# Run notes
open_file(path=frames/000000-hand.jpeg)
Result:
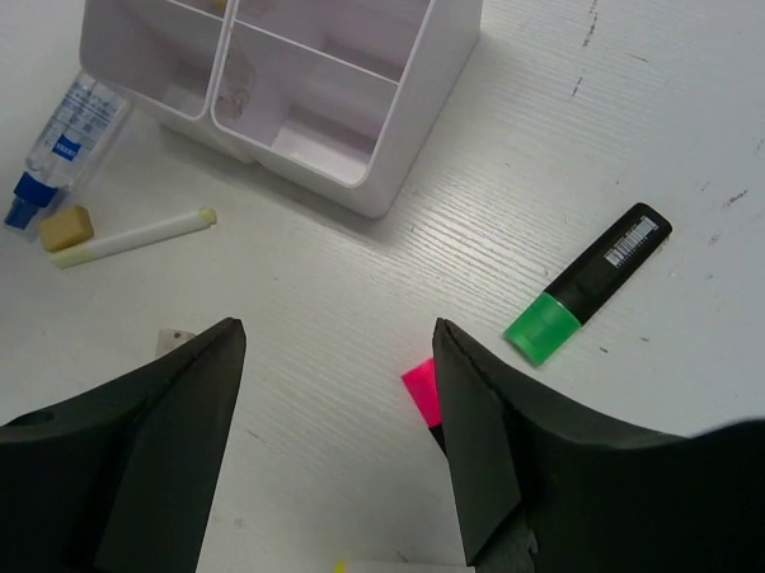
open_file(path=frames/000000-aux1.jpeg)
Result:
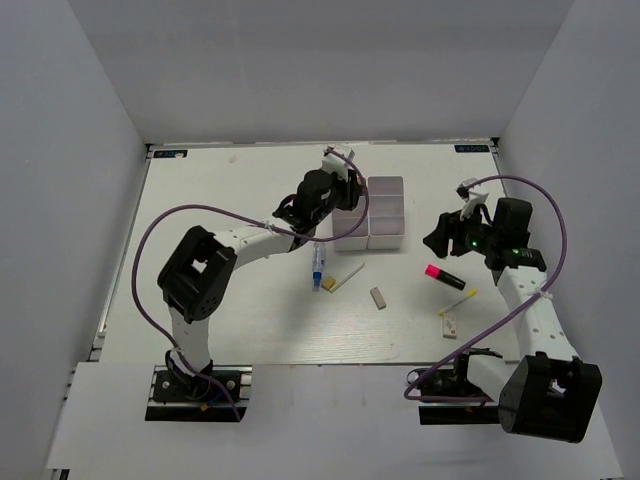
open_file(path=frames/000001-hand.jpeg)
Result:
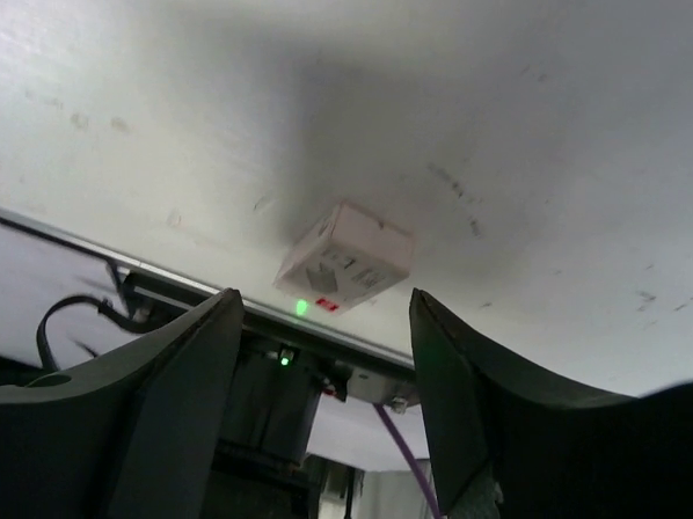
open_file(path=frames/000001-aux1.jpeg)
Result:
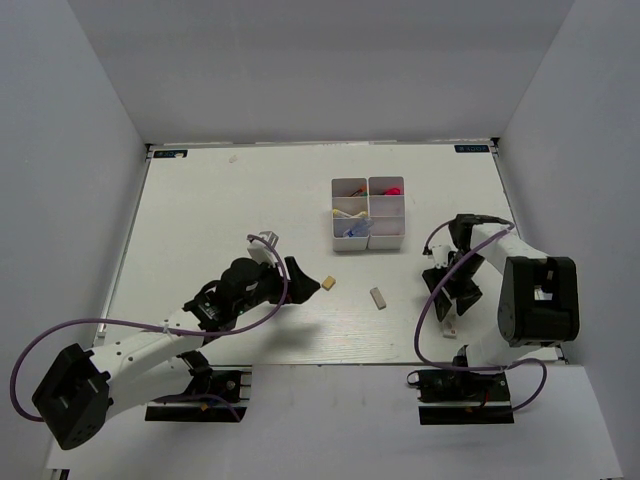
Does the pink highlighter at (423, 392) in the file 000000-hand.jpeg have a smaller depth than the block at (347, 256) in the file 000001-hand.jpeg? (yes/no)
No

